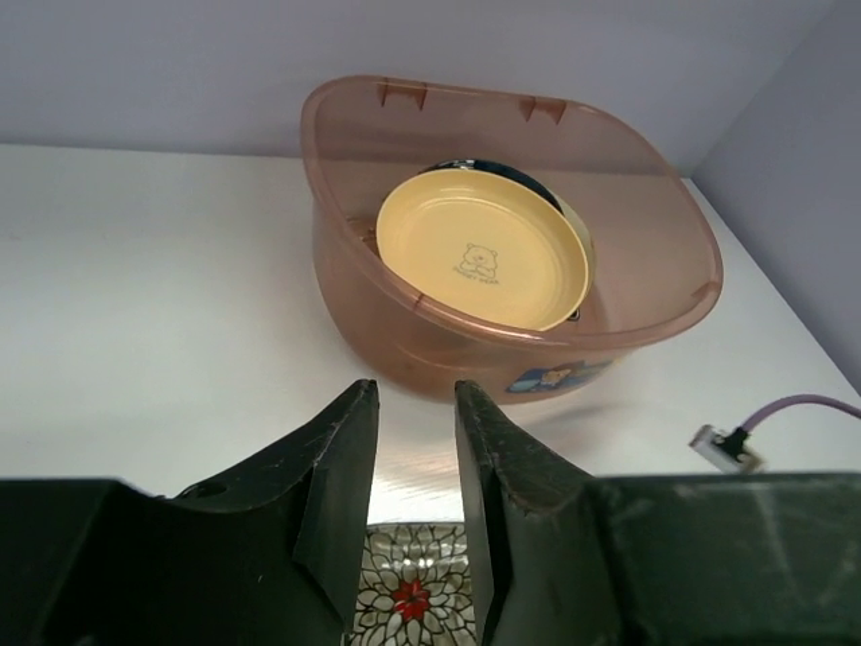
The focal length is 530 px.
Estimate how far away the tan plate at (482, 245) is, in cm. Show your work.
True size ≈ 19.7 cm
Edge pixels: (387, 196), (584, 295)
Size in the image = √((584 - 387)² + (295 - 196)²) = 220 px
Depth = focal length · true size / size in the image = 530 · 19.7 / 220 = 47.5 cm
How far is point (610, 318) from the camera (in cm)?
62.2
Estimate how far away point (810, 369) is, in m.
0.707
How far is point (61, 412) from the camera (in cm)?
40.1
